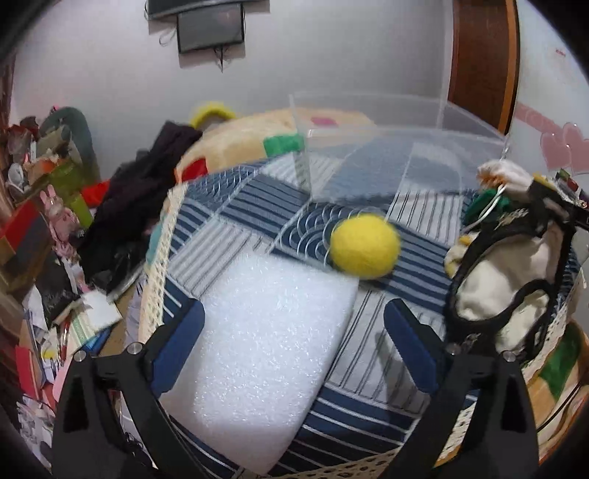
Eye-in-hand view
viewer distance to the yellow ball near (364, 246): 13.7 cm.
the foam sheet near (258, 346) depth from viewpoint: 11.5 cm.
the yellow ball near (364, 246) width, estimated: 4.9 cm.
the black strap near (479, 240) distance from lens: 12.3 cm.
